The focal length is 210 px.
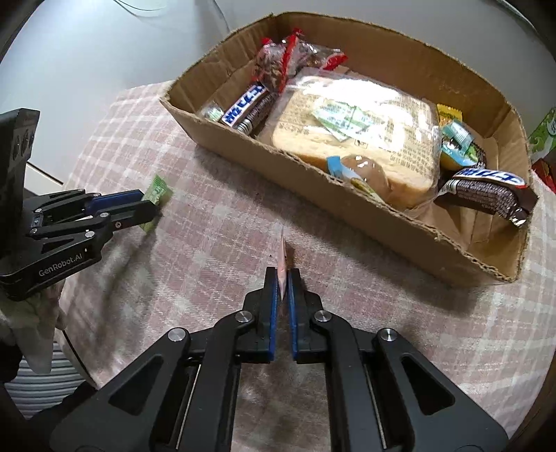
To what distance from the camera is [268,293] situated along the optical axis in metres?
0.10

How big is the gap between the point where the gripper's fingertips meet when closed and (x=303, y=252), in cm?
2.3

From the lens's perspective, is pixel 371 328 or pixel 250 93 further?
pixel 250 93

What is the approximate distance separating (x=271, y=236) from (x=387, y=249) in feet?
0.26

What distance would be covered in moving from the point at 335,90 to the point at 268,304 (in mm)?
139

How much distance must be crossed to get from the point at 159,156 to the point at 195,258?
0.391 ft

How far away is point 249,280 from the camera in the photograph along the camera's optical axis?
0.452 feet

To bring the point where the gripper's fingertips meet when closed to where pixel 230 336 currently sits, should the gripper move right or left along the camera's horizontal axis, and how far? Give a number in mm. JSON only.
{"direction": "left", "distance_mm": 18}

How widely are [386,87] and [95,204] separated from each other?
0.29 metres

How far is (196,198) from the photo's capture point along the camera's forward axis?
0.17m

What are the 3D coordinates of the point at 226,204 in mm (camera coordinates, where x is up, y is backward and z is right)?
(12, -158, -39)

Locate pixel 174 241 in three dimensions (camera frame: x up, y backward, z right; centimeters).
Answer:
(-1.7, -15.7, -8.3)

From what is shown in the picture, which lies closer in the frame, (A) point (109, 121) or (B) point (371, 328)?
(B) point (371, 328)

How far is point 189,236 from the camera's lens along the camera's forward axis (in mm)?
156

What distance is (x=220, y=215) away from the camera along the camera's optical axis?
6.15 inches

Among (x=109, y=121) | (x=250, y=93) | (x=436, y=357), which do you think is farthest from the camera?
(x=109, y=121)

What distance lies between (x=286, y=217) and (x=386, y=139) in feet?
0.27

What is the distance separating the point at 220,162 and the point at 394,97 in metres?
0.15

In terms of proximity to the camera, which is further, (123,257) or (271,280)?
(123,257)

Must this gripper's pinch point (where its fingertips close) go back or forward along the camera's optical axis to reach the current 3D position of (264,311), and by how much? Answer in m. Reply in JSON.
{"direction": "back", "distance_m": 0.044}

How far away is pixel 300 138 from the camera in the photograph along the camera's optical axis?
12.1 centimetres

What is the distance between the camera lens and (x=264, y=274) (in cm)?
13.8

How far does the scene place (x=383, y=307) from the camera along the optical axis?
4.61 inches

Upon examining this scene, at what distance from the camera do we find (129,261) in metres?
0.16

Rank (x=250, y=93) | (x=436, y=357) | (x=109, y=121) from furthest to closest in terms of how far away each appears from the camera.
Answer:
(x=109, y=121), (x=250, y=93), (x=436, y=357)

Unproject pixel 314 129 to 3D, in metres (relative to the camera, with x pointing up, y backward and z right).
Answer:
(0.055, -0.121, 0.022)

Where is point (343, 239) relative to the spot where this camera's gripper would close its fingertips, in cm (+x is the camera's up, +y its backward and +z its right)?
(2.4, -0.6, 4.1)
